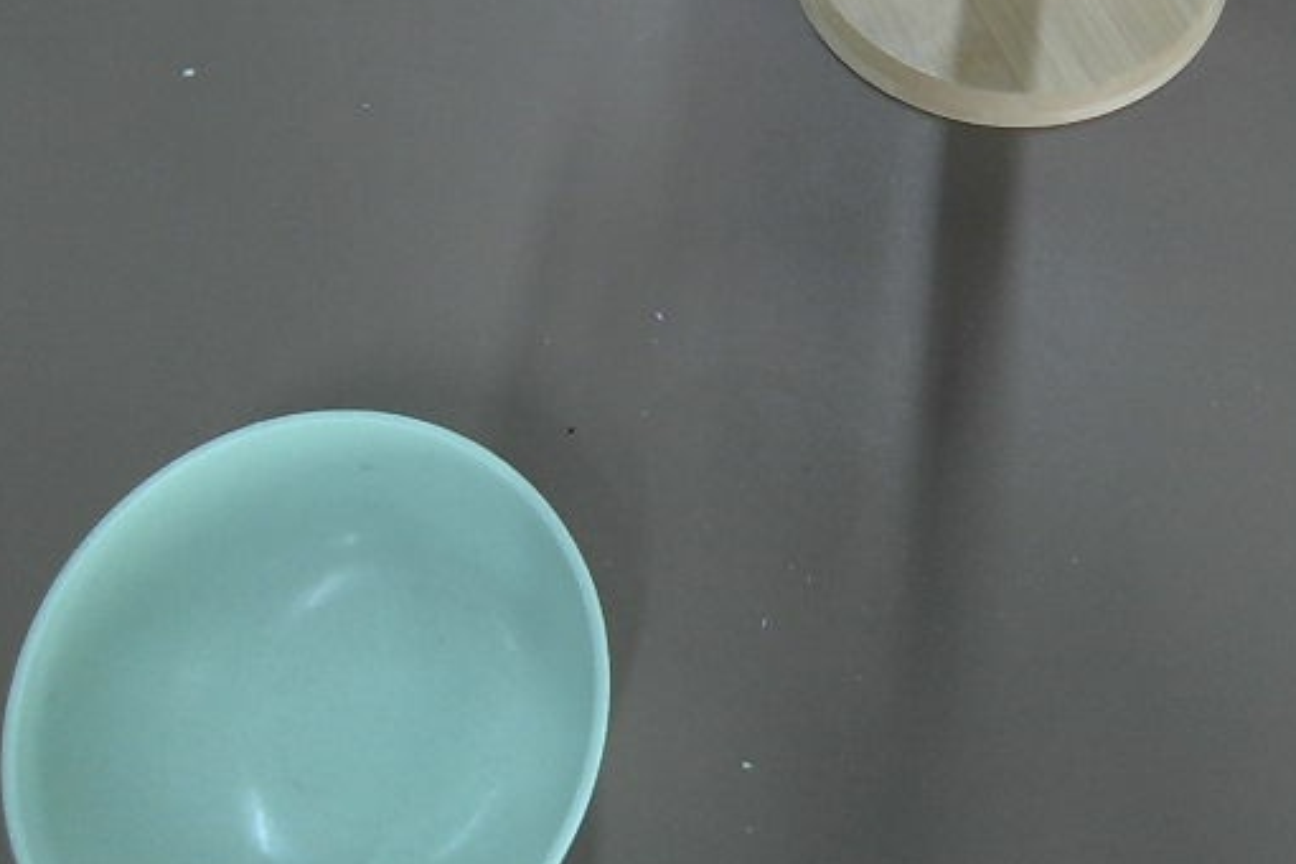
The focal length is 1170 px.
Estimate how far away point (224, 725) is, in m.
0.304
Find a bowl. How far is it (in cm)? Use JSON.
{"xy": [306, 722], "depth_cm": 30.9}
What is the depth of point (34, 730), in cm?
26.4
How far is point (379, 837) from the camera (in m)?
0.299
